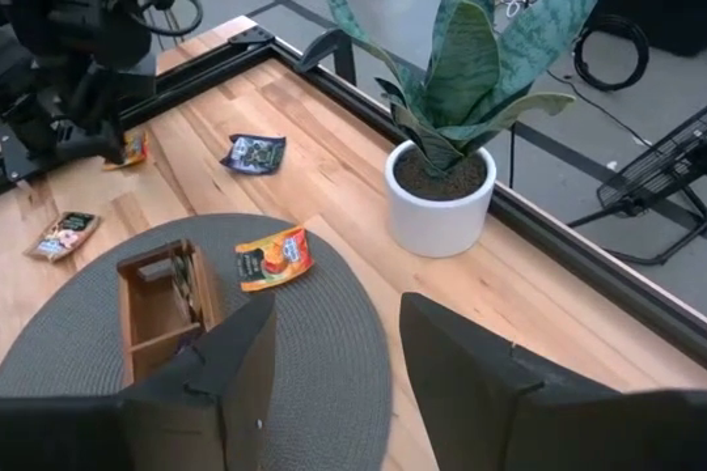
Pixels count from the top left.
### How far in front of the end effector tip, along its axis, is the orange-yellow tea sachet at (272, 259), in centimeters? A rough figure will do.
30 cm

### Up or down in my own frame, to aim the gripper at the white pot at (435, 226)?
down

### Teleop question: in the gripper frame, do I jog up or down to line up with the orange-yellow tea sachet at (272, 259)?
down

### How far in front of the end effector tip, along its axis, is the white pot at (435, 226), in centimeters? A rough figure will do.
26 cm

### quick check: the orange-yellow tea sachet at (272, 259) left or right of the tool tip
left

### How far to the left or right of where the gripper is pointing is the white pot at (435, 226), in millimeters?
right by 105 mm

